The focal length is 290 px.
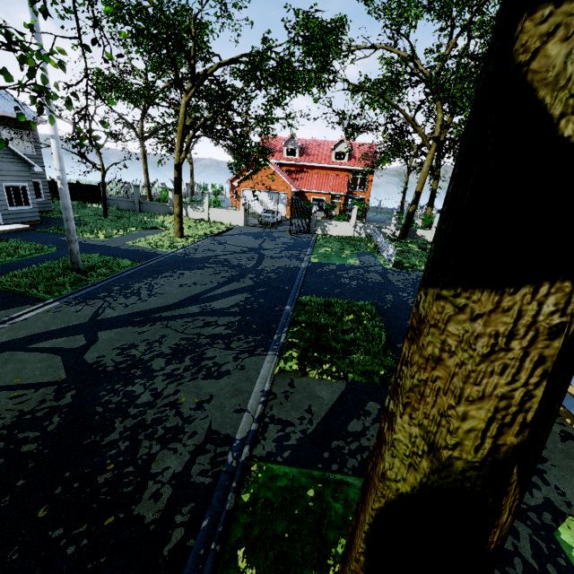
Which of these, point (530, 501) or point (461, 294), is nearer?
point (461, 294)

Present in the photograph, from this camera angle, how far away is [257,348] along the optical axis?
7.24 m

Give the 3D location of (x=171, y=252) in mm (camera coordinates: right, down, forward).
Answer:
(-6036, -1808, 15031)

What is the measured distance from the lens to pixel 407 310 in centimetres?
1005

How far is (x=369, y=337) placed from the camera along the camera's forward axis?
7.82m

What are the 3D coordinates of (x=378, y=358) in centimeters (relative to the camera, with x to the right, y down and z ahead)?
(219, 172, 691)

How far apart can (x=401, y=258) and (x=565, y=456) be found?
12.8 meters

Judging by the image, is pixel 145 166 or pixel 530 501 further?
pixel 145 166

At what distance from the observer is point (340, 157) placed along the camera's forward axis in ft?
137

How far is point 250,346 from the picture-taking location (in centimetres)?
728

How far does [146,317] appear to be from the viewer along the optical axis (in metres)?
8.22

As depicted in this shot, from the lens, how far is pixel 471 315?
122 cm

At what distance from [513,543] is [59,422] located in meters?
6.59

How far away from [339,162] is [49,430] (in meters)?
36.3

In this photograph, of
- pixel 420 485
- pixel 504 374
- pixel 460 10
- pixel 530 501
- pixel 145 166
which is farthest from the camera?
pixel 145 166

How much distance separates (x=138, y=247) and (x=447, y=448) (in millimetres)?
16483

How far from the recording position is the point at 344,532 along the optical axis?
11.4 feet

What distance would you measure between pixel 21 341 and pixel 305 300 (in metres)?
7.81

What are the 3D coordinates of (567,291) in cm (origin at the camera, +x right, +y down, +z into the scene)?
(104, 2, 107)

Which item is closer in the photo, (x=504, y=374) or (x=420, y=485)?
(x=504, y=374)

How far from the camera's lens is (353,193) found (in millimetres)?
35938

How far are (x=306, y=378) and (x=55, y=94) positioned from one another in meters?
7.28

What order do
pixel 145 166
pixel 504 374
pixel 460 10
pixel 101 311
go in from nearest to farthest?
1. pixel 504 374
2. pixel 101 311
3. pixel 460 10
4. pixel 145 166
